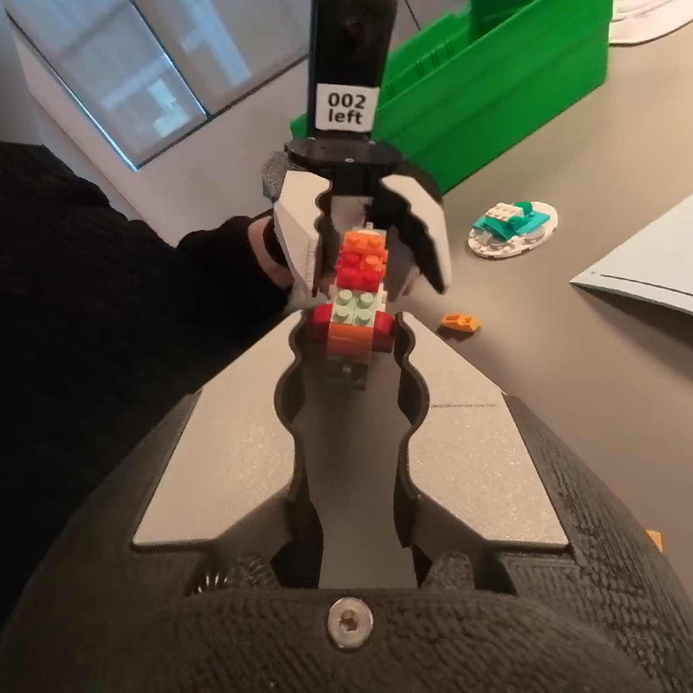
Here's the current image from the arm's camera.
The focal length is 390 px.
How far does the surface at <29, 344> sit from the surface at <189, 240>? Answer: 8.2 in
Does the surface at <106, 300> appear closer to the camera than the surface at <189, 240> in this picture? True or false? Answer: true
What depth would a depth sensor at the camera report for the surface at <689, 129>? Answer: 11.1 in
which of the surface at <50, 161> and the surface at <29, 344> does the camera see from farther away Answer: the surface at <50, 161>
